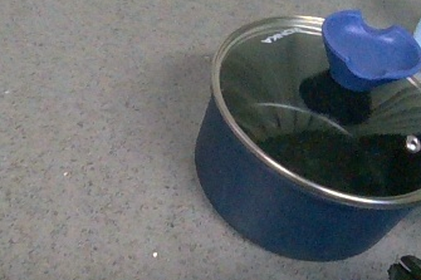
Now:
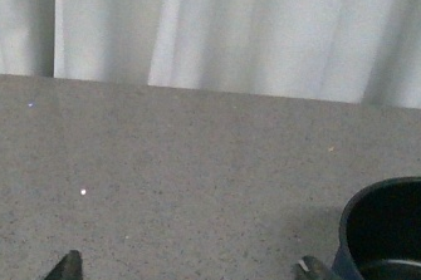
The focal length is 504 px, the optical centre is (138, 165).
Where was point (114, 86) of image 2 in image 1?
out of view
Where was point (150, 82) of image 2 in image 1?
out of view
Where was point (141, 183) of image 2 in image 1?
[20, 35]
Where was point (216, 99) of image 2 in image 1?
out of view
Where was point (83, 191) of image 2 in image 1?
out of view
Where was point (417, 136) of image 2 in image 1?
out of view
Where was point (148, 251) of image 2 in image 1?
[30, 106]
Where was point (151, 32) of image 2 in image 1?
out of view
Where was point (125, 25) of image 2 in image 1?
out of view
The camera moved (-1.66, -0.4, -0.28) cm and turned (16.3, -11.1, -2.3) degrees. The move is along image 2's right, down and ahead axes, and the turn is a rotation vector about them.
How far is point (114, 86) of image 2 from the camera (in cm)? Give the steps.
In image 1: out of view, so can't triangulate
Estimated depth ≈ 67.6 cm
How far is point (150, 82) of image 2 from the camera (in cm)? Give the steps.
In image 1: out of view, so can't triangulate
Estimated depth ≈ 66.7 cm
